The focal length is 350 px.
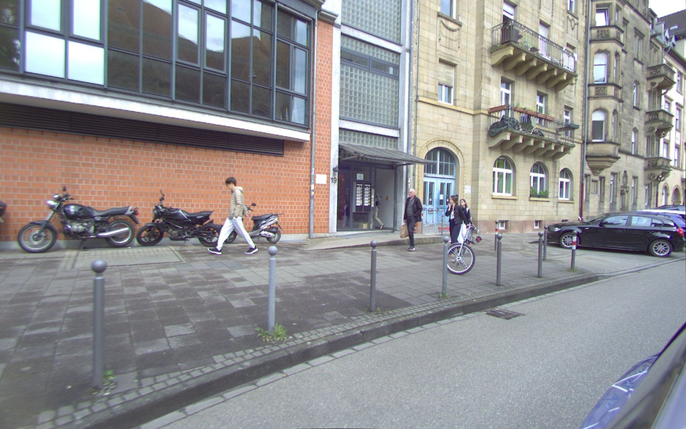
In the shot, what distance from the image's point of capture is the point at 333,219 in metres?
14.8

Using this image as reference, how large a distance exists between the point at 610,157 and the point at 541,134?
376 inches

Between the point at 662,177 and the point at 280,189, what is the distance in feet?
117

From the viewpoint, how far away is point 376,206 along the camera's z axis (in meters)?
14.3

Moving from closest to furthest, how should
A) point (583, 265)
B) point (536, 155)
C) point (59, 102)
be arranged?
point (59, 102)
point (583, 265)
point (536, 155)

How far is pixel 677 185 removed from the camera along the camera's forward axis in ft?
110

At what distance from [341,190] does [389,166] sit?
87.7 inches

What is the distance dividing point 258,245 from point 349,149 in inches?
182

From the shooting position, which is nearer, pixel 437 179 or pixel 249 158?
pixel 249 158

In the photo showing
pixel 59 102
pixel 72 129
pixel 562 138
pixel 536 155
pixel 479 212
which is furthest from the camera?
pixel 562 138

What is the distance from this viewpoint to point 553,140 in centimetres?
1775

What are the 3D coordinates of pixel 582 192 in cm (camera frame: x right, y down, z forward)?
(1559, -112, 2263)

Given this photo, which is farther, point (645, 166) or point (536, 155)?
point (645, 166)

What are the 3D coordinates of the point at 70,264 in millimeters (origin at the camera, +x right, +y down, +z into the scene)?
(-4980, 971, 6596)

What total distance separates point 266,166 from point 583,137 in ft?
70.0

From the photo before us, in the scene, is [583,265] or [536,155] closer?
[583,265]

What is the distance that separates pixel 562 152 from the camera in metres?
19.4

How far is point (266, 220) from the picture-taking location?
32.5 feet

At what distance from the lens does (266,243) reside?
993 centimetres

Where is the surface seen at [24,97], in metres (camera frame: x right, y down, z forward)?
(-6.40, -2.21, 7.23)

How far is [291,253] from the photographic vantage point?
8.72 meters

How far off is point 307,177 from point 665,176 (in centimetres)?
3597

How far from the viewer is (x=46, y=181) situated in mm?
7987
